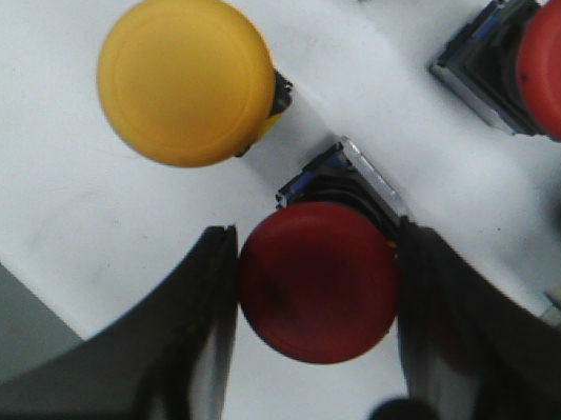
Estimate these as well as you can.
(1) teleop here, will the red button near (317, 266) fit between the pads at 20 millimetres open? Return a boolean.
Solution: False
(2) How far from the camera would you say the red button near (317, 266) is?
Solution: Estimated at 114 millimetres.
